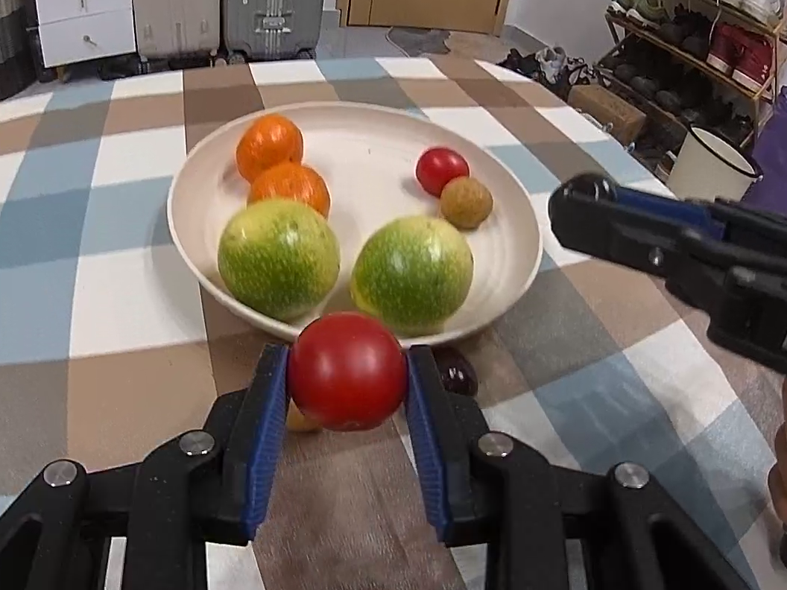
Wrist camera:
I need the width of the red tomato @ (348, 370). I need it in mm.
About 29 millimetres across.
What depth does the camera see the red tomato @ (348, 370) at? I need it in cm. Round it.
The red tomato @ (348, 370) sits about 10 centimetres away.
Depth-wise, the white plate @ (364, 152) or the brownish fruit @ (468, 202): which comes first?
The brownish fruit sits closer.
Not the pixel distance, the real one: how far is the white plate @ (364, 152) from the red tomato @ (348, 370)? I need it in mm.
~220 millimetres
